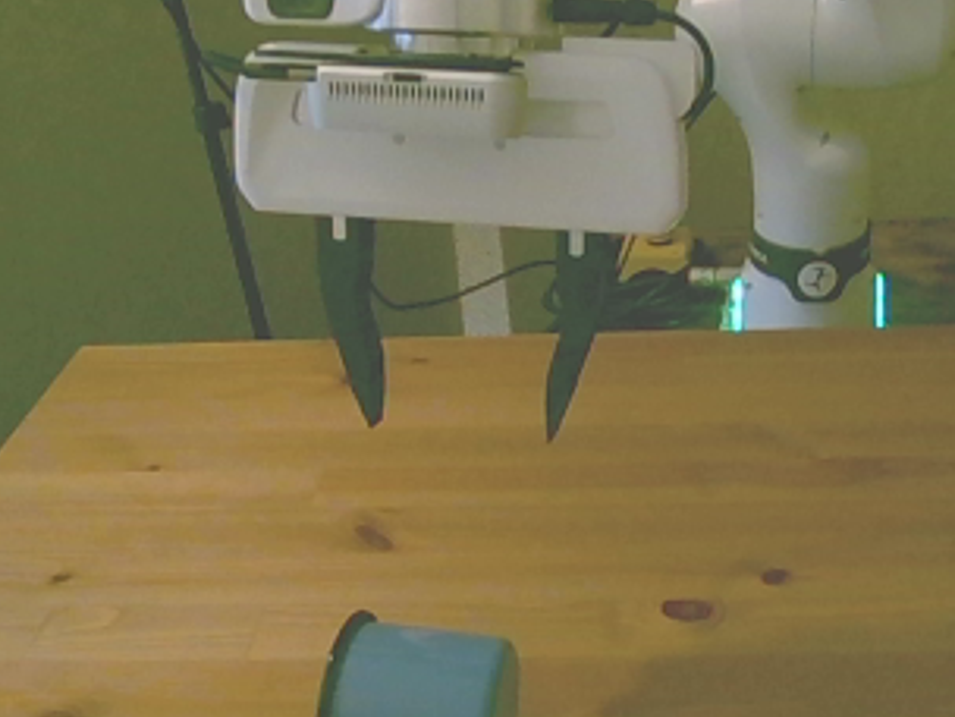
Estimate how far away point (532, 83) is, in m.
0.509
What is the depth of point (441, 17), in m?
0.482
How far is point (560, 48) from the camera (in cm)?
50.3
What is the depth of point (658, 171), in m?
0.510
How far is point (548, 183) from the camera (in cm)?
52.0
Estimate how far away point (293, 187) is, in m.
0.540
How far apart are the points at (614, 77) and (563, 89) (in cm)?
2.3
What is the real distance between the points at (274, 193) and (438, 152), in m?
0.079
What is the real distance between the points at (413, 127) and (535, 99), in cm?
5.5
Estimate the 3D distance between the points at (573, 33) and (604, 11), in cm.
1.6
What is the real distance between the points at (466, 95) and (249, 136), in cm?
9.9
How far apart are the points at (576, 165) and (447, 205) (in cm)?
6.0
